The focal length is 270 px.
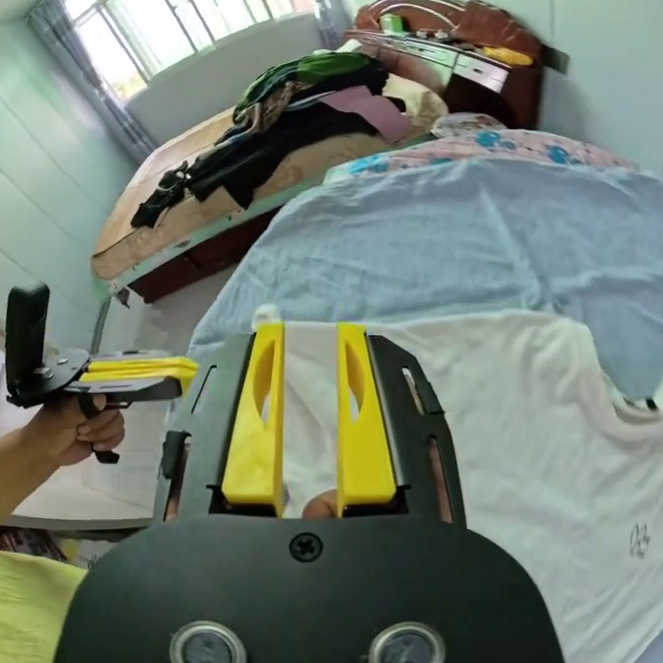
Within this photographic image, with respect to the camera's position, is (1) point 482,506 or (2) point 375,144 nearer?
(1) point 482,506

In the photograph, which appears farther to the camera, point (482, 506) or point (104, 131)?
point (104, 131)

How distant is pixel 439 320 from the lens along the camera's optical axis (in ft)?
0.987

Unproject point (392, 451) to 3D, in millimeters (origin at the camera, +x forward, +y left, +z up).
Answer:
(69, -17, -32)

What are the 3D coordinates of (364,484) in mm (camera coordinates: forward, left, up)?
(62, -9, -37)

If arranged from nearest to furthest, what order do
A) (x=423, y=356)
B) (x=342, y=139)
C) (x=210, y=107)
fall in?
(x=423, y=356), (x=342, y=139), (x=210, y=107)

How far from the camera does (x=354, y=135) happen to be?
1125mm

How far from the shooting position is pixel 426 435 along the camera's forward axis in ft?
0.243

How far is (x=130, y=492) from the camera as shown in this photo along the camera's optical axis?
1.152 meters

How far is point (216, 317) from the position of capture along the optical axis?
15.52 inches

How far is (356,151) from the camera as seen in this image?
3.883ft

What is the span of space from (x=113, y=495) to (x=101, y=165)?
10.094 feet

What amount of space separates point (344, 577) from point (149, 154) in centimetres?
391.3

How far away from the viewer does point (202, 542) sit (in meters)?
0.041

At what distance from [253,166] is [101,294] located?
1.388m

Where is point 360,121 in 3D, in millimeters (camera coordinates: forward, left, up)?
(1092, -154, 991)

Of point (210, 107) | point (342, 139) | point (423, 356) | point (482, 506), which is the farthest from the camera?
point (210, 107)

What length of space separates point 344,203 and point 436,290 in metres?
0.225

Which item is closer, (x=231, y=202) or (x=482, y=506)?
(x=482, y=506)

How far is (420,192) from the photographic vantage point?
404 millimetres

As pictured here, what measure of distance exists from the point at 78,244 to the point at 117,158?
130.4 cm

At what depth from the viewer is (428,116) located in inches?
42.38

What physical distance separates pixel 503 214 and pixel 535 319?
0.574 ft
